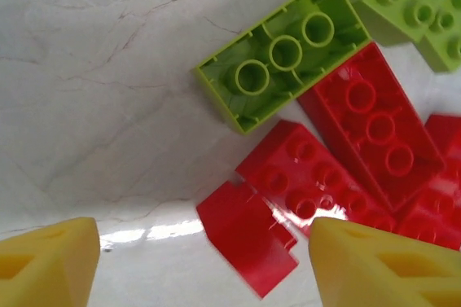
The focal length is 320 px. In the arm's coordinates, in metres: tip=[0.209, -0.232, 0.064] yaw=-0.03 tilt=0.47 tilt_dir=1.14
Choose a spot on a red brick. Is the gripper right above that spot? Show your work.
Red brick: pixel (252, 231)
Going straight down, the gripper lands at: (182, 192)
Error right in the picture ≈ 0.020 m
Error up in the picture ≈ -0.007 m
Picture right, in the arm's axes = (cos(yaw), sin(yaw)) = (cos(-0.03), sin(-0.03)) = (1.000, -0.030)
Picture up, in the arm's axes = (-sin(yaw), cos(yaw)) = (0.030, 1.000)
Move = error right * picture right + error up * picture up = 0.020 * (1.000, -0.030) + (-0.007) * (0.030, 1.000) = (0.020, -0.008) m
New position = tip + move = (0.209, -0.232) + (0.020, -0.008) = (0.229, -0.240) m
Distance to move = sqrt(0.020^2 + (-0.008)^2) = 0.022 m
Lined up (within 0.02 m)? 0.022 >= 0.02, so no
